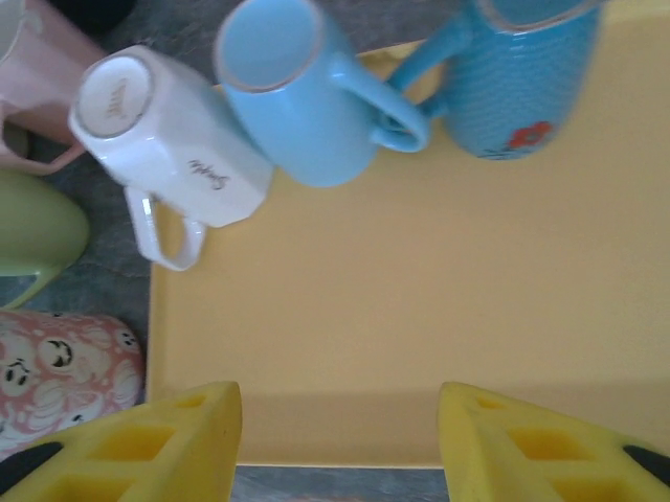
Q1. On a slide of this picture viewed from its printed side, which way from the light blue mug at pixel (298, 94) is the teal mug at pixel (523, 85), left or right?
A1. right

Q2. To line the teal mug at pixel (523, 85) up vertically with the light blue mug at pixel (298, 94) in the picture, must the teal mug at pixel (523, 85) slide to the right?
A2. no

